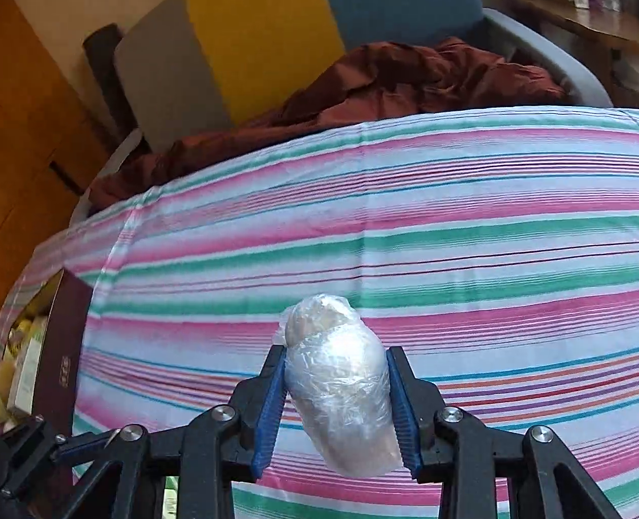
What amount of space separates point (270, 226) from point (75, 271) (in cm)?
39.0

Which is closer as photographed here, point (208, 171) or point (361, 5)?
point (208, 171)

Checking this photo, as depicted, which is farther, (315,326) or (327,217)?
(327,217)

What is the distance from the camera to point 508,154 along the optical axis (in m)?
0.22

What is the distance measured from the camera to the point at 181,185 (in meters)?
0.39

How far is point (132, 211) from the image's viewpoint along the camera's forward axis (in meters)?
0.41

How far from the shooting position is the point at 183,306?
0.25 metres

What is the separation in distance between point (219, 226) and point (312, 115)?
222 mm

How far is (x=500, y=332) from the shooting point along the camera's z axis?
0.499ft

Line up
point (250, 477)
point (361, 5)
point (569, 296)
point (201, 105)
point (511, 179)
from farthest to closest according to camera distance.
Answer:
point (201, 105) → point (361, 5) → point (511, 179) → point (569, 296) → point (250, 477)

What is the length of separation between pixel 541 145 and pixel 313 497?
32.1 cm

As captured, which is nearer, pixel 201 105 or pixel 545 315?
pixel 545 315

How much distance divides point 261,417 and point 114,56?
1.19 meters

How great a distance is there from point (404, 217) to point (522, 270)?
0.09 m

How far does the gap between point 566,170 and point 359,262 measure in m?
0.19

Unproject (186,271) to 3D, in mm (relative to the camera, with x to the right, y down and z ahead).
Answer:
(-126, 10, 277)

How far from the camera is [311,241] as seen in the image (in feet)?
0.79

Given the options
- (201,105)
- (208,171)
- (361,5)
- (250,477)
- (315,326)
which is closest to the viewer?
(250,477)

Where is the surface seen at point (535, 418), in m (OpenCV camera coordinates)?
(0.110, 0.081, 0.117)

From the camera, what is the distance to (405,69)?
0.40 m

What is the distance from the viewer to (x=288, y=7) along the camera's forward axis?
23.22 inches

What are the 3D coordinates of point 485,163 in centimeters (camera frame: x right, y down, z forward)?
(13.7, -8.1, 22.7)

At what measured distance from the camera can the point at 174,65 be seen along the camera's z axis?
2.411 feet
